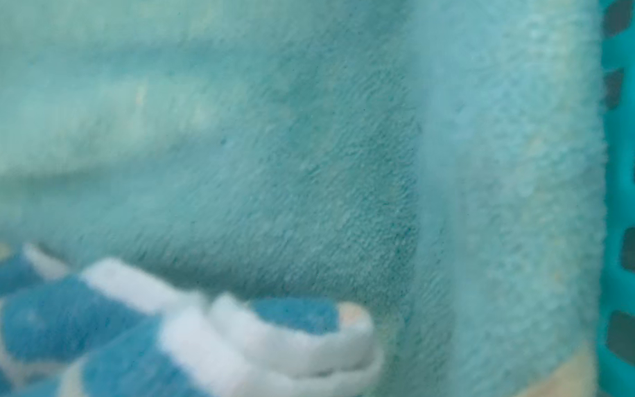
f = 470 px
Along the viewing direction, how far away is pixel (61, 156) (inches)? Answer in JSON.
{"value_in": 4.6}
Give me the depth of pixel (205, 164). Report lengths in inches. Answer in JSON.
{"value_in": 4.5}
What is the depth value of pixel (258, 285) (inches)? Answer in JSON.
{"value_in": 4.4}
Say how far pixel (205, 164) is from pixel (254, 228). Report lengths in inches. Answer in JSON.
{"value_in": 0.7}
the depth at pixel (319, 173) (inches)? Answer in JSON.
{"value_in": 4.4}
